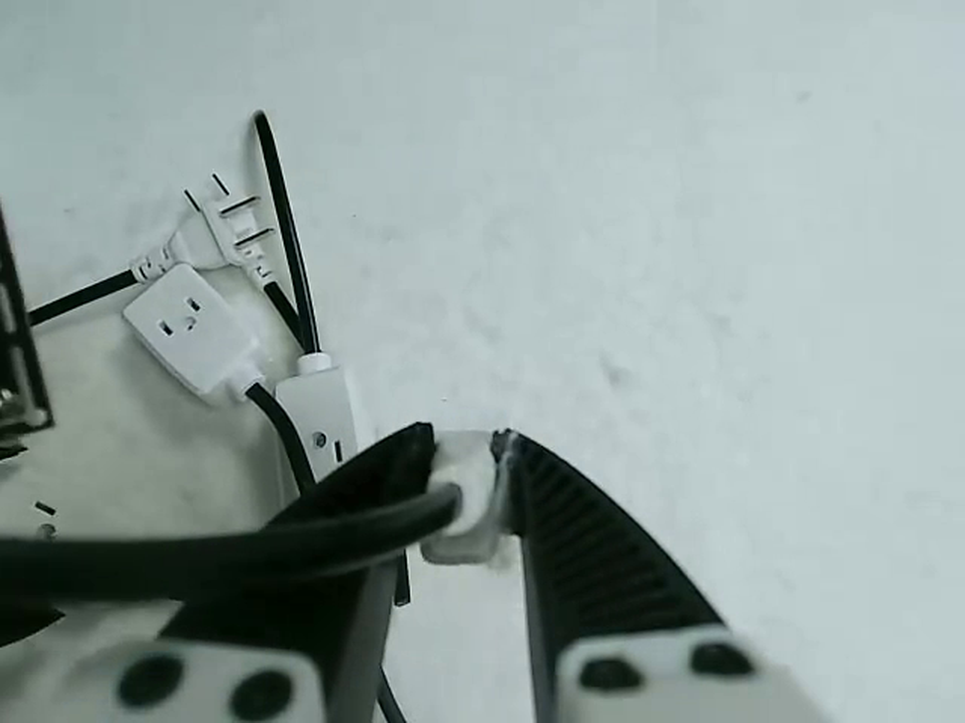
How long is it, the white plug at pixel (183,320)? 52 millimeters
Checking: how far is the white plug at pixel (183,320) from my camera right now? 236 millimeters
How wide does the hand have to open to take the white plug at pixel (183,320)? 29 millimeters
